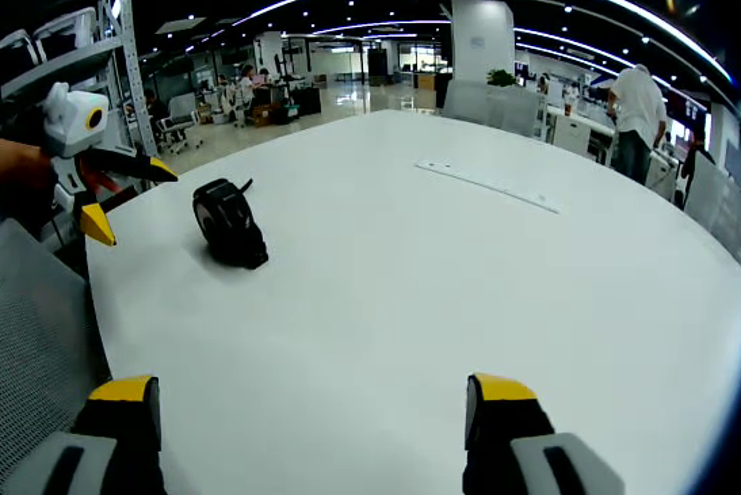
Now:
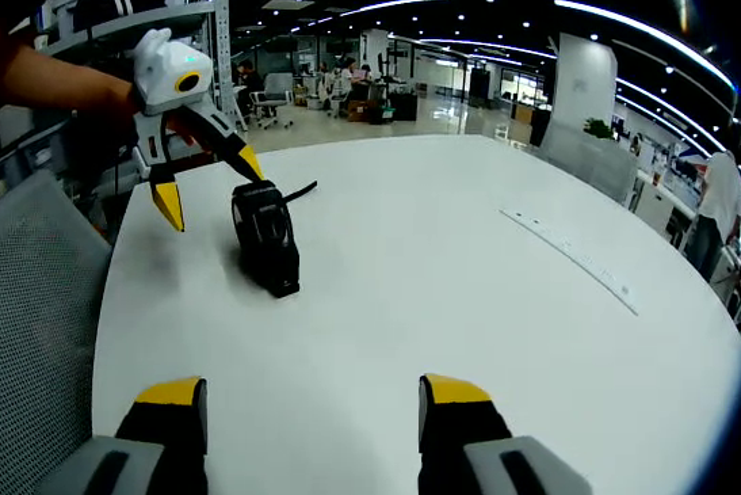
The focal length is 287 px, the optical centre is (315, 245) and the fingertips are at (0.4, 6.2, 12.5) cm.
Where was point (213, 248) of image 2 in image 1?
[181, 251]
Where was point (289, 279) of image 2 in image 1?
[259, 251]
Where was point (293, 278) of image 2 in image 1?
[262, 250]
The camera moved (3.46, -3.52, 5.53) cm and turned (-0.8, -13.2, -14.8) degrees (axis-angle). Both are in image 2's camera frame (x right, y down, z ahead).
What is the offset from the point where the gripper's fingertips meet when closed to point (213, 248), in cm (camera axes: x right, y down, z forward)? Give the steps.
Match in image 1: (181, 251)
Lens distortion: too large to triangulate
Estimated depth ~ 32.8 cm
Right of the camera ~ -12.2 cm
Down from the camera ~ 0.4 cm
Offset = (right, down, depth) - fingertips = (-12.2, 0.4, 32.8) - (0.4, 6.2, 12.5) = (-12.6, -5.8, 20.3) cm
Would closing now pinch that exact spot? no
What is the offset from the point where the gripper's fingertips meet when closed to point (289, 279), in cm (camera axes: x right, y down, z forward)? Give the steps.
Match in image 1: (259, 251)
Lens distortion: small
Without the rotation = (259, 251) rotated by (0.8, 13.2, 14.8) degrees = (326, 241)
Parallax in y = 241 - 279 = -38 px
Pixels from centre = 241 - 245 = -4 px
Depth = (focal length * move down - pixels from centre * move ahead) / parallax = (287 * (-3.52) - (-4) * 5.53) / (-38) = (-1010.24 - (-22.12)) / (-38) = -988.12 / (-38) = 26.0 cm
Right of the camera = (x - centre x) * depth / focal length = (289 - 315) * 26.0 / 287 = -2.4 cm
Down from the camera = (y - centre y) * depth / focal length = (279 - 245) * 26.0 / 287 = 3.1 cm
Offset = (right, down, depth) - fingertips = (-2.4, 3.1, 26.0) - (0.4, 6.2, 12.5) = (-2.8, -3.1, 13.5) cm
Would closing now pinch that exact spot? no
